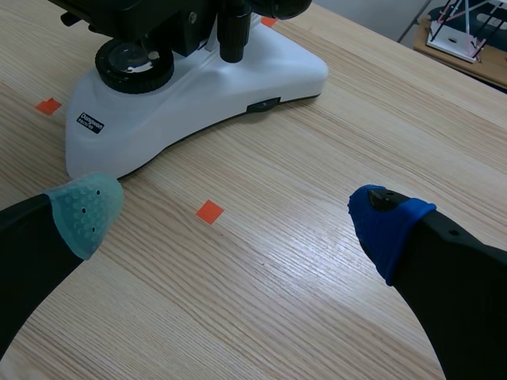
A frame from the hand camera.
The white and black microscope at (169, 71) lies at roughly 26.5 centimeters from the camera.
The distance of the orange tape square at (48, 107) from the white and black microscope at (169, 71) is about 16.4 centimeters.
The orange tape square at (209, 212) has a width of 1.8 centimeters.
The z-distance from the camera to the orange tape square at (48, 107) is 33.0 centimeters.
